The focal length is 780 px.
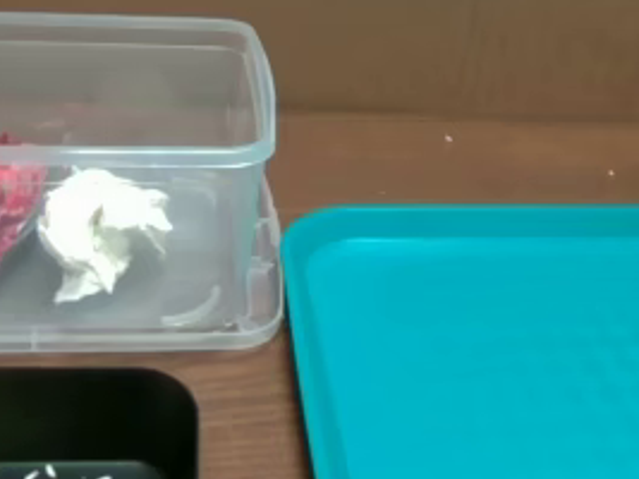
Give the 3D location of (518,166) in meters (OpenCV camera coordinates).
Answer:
(0.141, -0.053, 0.562)

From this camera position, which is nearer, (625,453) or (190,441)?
(190,441)

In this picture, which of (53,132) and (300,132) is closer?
(53,132)

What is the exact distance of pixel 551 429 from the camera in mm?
341

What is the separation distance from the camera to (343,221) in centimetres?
45.4

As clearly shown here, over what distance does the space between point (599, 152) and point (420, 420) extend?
1.114 ft

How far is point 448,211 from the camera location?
464 mm

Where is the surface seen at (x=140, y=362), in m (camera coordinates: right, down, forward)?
(-0.083, 0.056, 0.355)

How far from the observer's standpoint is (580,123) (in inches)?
25.13

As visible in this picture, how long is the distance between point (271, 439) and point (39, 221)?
0.13 meters

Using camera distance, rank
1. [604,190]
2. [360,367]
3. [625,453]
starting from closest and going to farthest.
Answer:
1. [625,453]
2. [360,367]
3. [604,190]

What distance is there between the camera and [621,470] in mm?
325

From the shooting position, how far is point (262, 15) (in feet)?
1.86

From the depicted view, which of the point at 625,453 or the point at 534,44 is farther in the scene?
the point at 534,44

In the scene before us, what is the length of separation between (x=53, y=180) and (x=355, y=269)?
18.2 cm

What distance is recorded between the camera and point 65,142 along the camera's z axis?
46.9 cm

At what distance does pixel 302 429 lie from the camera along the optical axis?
331mm

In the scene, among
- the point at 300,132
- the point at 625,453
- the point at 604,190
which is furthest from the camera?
the point at 300,132

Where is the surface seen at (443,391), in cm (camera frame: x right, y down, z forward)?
(5.5, 6.8, 35.5)

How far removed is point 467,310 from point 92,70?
25.2cm

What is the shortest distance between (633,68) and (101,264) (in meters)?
0.46

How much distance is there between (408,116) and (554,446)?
13.55 inches

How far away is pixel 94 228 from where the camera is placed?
331mm
